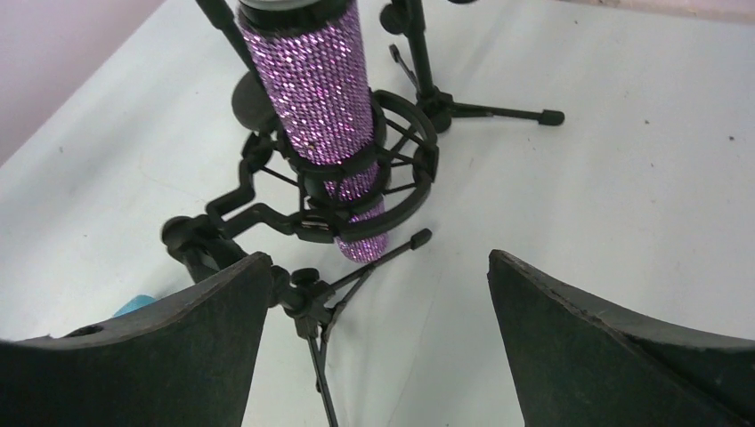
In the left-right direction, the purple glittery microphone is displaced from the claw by 2.4 cm left.
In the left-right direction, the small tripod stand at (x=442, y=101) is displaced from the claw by 5.8 cm right.
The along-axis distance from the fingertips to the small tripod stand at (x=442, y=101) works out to 23.0 cm.
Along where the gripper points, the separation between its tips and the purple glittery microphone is 3.8 cm.
